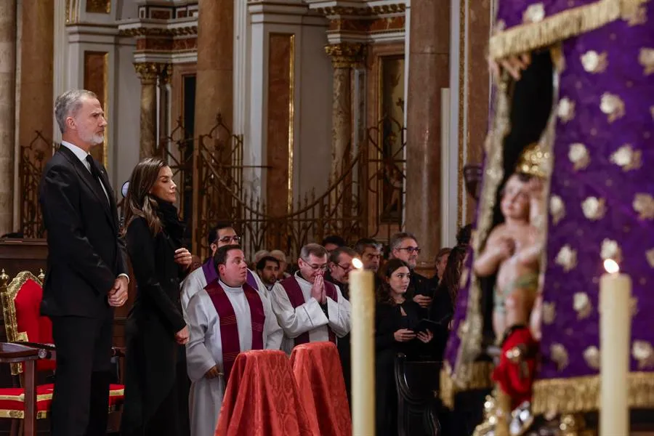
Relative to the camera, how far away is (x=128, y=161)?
34.4 metres

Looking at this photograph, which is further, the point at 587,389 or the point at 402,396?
the point at 402,396

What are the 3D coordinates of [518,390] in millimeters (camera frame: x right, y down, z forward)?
(447, 403, 5154)

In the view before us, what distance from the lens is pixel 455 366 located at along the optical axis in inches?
218

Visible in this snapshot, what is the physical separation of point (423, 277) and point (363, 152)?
18.0 ft

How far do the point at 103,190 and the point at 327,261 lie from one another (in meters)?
5.53

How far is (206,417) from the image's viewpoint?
12.6 metres

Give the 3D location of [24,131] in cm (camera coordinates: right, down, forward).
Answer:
(-417, -119, 3040)

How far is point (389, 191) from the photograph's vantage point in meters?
27.4

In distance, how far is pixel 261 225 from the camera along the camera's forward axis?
24620mm

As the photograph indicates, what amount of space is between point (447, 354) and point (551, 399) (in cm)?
64

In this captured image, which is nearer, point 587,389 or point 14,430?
point 587,389

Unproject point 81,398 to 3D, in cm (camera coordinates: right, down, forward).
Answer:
(-108, 80, 976)

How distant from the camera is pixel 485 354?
550 centimetres

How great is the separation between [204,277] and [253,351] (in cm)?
209

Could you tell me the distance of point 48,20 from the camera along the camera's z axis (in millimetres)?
30784

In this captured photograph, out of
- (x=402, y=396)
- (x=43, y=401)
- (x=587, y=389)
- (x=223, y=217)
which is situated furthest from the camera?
(x=223, y=217)

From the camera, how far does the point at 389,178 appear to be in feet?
80.3

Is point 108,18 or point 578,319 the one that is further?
point 108,18

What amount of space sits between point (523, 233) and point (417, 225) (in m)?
14.7

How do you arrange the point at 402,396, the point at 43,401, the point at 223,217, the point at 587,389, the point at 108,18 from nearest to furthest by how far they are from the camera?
the point at 587,389 → the point at 43,401 → the point at 402,396 → the point at 223,217 → the point at 108,18

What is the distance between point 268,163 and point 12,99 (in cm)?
444

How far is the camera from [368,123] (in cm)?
2869
